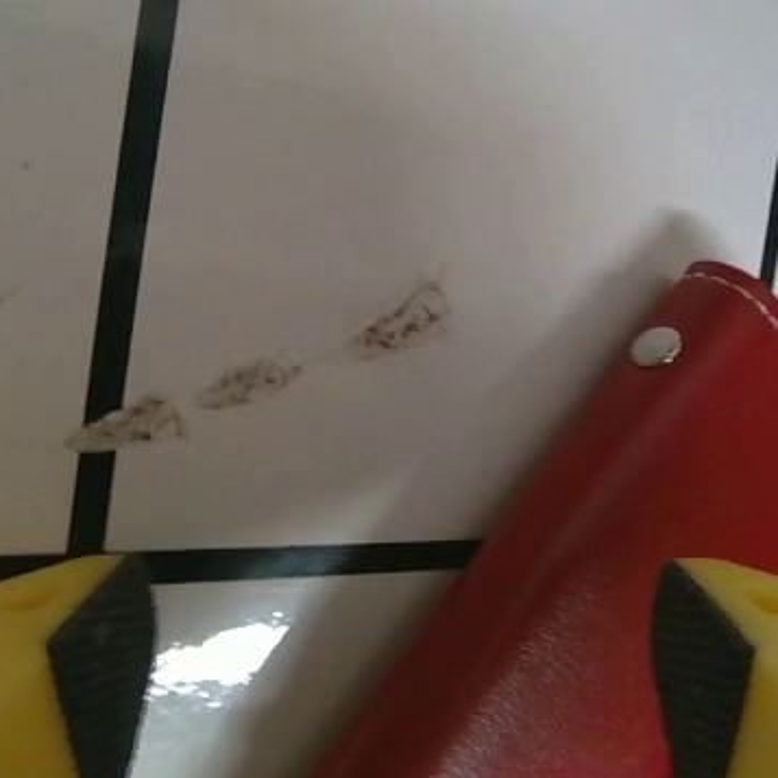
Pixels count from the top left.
Prompt: What's the along-axis gap between the gripper tips and the red stitched folding card holder at pixel x=715, y=447 in mm?
Response: 27 millimeters

Prompt: How much left-right adjustment before the fingers are lined up with the red stitched folding card holder at pixel x=715, y=447 in mm?
Response: right: 43 millimeters

